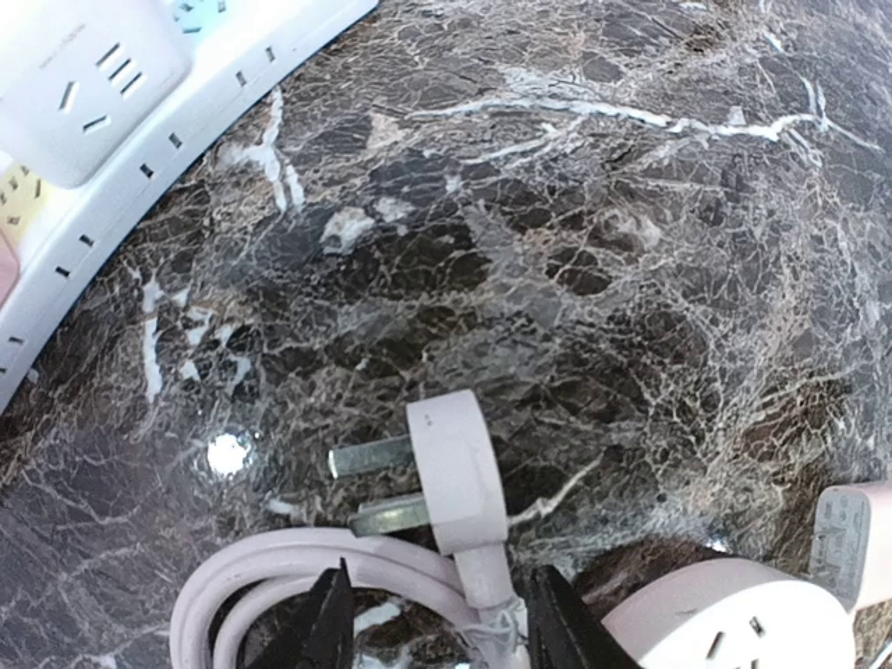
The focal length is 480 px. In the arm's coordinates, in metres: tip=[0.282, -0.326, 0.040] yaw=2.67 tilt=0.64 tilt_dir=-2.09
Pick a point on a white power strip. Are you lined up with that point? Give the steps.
White power strip: at (248, 42)
Where the gripper would land if lowered straight down: (443, 574)
Gap right in the picture ≈ -0.057 m
Gap up in the picture ≈ 0.149 m
Picture right, in the arm's axes = (cos(yaw), sin(yaw)) = (cos(2.67), sin(2.67)) = (-0.891, 0.454)
Picture up, in the arm's axes = (-sin(yaw), cos(yaw)) = (-0.454, -0.891)
Move = gap right * picture right + gap up * picture up = -0.057 * (-0.891, 0.454) + 0.149 * (-0.454, -0.891) = (-0.017, -0.159) m
New position = tip + move = (0.282, -0.326) + (-0.017, -0.159) = (0.265, -0.485) m
Distance to move = sqrt((-0.017)^2 + (-0.159)^2) = 0.160 m
Lined up (within 0.02 m)? 0.160 >= 0.02, so no
